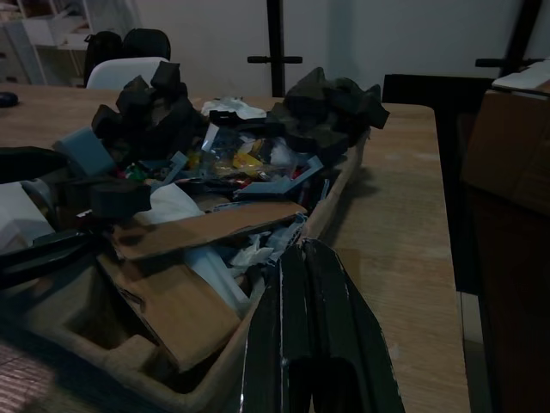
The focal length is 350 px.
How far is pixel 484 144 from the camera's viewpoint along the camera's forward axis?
0.367 m

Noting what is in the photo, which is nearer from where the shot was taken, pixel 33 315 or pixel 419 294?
pixel 33 315

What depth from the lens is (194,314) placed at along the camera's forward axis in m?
0.161

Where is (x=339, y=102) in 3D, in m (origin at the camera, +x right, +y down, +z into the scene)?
(0.057, -0.086, 0.301)

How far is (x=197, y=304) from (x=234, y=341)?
2.9cm

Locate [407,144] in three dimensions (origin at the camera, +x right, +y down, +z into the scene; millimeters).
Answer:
(170, -72, 439)

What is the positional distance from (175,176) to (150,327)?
0.175m

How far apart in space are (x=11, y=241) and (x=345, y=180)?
0.783 ft

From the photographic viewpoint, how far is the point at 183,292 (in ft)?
0.564

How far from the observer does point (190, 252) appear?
0.627 ft

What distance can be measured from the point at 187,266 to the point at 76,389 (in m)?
0.090

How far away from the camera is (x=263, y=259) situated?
0.658 ft

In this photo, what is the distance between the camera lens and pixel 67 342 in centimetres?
15.4

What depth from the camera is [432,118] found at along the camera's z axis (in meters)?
0.509

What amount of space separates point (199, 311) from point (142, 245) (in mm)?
50

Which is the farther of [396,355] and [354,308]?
[396,355]

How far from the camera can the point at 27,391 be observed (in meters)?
0.183

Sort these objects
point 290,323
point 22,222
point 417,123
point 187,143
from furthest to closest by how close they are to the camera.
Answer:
point 417,123, point 187,143, point 22,222, point 290,323

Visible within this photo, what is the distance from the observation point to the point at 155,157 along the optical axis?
0.322 meters

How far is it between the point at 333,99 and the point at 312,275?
24.5cm

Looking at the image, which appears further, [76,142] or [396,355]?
[76,142]

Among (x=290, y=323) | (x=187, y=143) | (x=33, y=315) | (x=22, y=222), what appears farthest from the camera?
(x=187, y=143)

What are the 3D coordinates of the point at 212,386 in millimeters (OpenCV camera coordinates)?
(-25, 75, 136)
